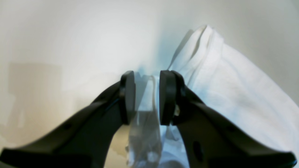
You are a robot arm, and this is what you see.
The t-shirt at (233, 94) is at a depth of 149mm.
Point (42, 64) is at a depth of 138mm.
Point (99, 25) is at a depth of 146mm.
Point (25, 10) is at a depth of 133mm.
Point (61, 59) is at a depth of 141mm.
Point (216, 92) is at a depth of 145mm.
